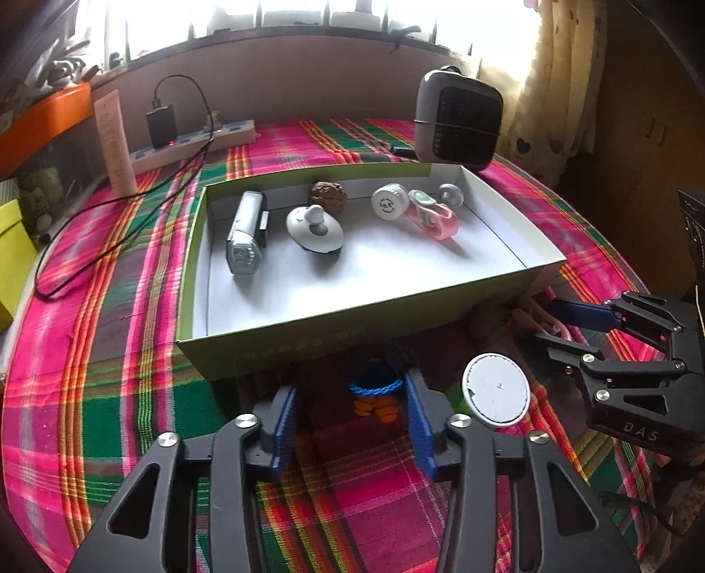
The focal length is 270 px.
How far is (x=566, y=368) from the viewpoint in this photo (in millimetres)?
108

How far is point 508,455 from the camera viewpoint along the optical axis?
0.063 meters

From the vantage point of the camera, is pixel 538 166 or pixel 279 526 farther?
pixel 538 166

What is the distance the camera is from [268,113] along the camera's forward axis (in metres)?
0.443

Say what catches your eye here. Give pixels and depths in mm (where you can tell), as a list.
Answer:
- box (273, 344): 109 mm
- plaid cloth (110, 352)

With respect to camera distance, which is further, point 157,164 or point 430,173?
point 157,164

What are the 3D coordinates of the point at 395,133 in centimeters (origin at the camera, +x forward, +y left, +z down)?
(42.0, -7.9, -29.9)

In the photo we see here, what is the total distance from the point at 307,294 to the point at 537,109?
0.829 m

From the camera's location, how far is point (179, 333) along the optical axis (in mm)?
93

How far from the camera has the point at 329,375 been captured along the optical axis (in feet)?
0.420

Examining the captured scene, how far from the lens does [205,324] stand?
13.3 cm

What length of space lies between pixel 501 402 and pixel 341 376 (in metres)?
0.075

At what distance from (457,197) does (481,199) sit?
26 millimetres

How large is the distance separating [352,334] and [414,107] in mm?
656

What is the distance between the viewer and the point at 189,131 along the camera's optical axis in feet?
1.297

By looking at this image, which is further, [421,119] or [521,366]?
[421,119]

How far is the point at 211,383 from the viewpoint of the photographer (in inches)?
4.65

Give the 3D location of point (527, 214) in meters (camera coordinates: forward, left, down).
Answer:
(0.264, -0.210, -0.101)
